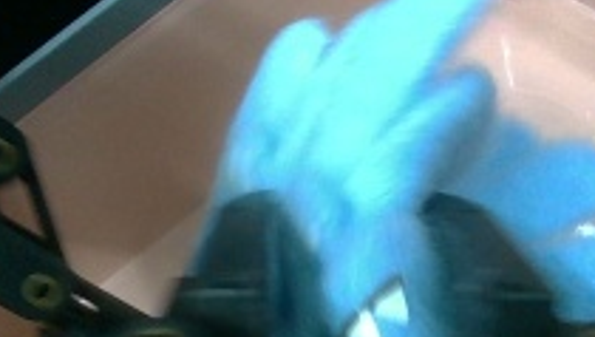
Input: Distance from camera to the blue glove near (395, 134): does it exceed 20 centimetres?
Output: No
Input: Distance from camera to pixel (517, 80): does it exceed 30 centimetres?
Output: No
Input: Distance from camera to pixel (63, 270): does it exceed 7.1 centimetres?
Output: Yes
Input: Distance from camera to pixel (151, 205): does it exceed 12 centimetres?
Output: Yes
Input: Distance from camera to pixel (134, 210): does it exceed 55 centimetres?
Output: No
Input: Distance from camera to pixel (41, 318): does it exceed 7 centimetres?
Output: Yes
